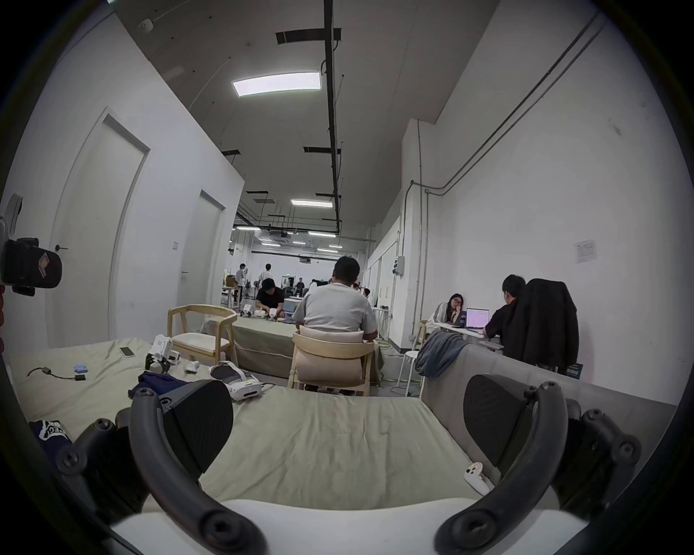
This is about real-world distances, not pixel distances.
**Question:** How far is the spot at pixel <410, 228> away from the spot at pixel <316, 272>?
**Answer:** Around 14.5 ft.

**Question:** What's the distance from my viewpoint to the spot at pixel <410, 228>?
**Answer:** I'd say 12.5 ft.

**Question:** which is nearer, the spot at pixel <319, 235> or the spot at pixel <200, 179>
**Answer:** The spot at pixel <200, 179>.

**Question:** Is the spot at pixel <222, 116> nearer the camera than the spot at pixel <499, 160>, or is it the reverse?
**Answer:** The spot at pixel <499, 160> is nearer.

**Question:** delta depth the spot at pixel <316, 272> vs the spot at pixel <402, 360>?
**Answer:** The spot at pixel <316, 272> sits 14.2 ft further back.

